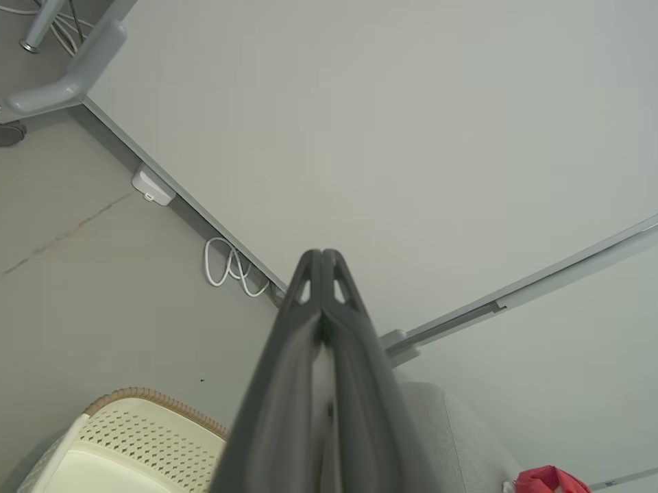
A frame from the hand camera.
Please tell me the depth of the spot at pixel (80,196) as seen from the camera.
62.8 centimeters from the camera.
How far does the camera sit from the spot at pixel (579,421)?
Depth: 110.9 centimeters.
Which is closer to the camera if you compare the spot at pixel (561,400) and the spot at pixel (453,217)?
The spot at pixel (453,217) is nearer.
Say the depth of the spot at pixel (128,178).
It's roughly 74.8 centimeters from the lens.
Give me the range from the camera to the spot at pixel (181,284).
It's roughly 72.1 centimeters from the lens.
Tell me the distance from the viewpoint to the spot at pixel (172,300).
It's 68.2 centimeters away.
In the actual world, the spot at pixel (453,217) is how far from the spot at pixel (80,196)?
76.7 centimeters or so.
